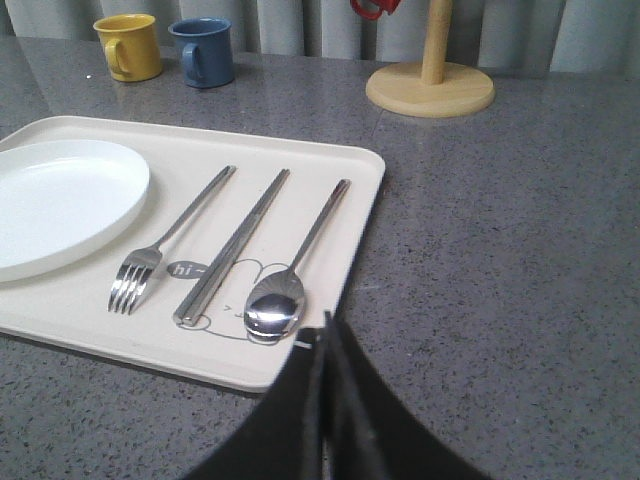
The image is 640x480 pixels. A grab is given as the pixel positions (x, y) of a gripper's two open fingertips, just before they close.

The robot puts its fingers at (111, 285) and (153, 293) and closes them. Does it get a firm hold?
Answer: No

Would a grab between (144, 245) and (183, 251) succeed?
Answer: Yes

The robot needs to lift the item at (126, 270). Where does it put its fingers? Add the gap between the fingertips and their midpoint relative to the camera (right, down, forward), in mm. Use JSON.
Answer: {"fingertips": [[162, 228], [194, 233]], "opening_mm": 27, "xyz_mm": [-107, 2, 381]}

